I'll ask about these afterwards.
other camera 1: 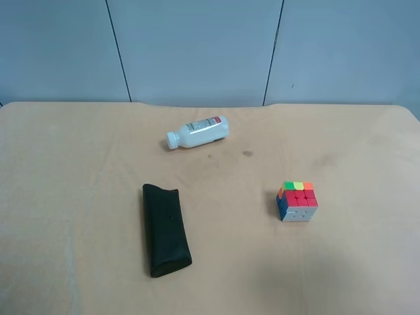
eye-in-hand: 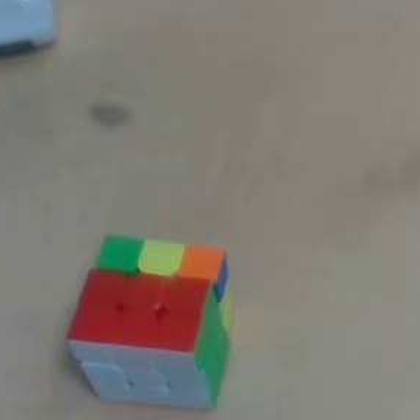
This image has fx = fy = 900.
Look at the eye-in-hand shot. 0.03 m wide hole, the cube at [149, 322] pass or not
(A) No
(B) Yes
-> A
